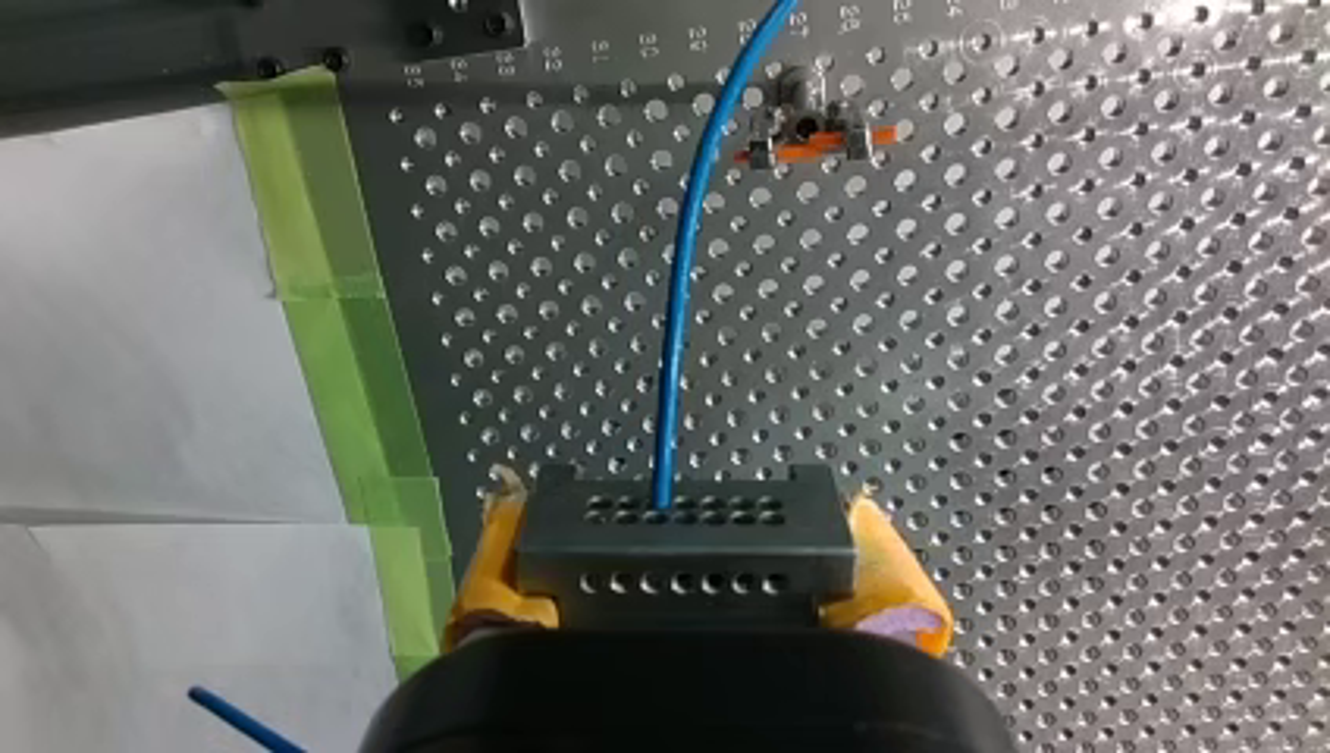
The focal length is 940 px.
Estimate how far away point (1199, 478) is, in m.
0.429
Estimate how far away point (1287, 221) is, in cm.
38.3
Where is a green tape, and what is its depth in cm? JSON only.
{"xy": [337, 315], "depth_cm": 44.2}
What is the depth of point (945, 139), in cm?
38.4
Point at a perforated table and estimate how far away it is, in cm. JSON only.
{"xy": [1099, 390], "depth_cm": 42.1}
